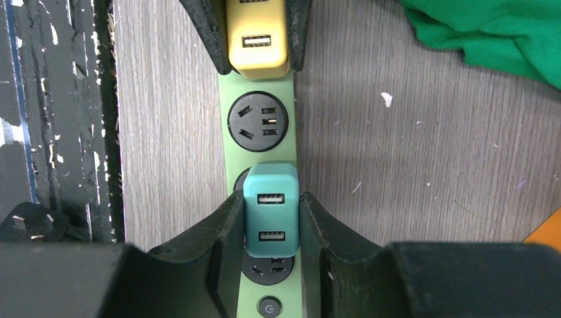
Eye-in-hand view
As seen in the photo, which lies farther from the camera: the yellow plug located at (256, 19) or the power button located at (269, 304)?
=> the power button
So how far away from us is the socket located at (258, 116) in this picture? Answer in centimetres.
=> roughly 16.7 cm
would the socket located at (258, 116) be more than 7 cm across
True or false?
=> false
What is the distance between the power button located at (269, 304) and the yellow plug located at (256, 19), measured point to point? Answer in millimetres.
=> roughly 168 mm
